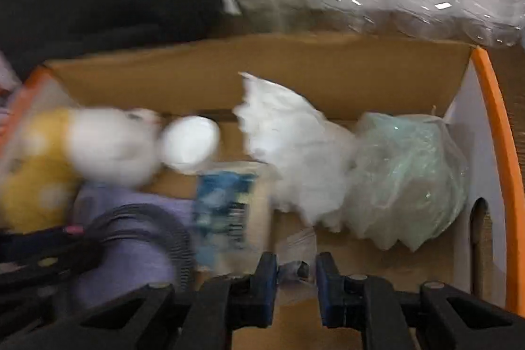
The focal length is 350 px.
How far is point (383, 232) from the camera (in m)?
0.164
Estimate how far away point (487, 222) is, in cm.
14.8
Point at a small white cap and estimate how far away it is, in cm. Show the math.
Location: (190, 138)
Endpoints: (177, 171), (200, 116)
Apparent size = √((200 - 177)² + (171 - 116)²) = 60 px
Physical size ≈ 4.1 cm
Distance from the camera = focal length · physical size / apparent size = 350 · 4.1 / 60 = 23.9 cm
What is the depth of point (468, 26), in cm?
27.0
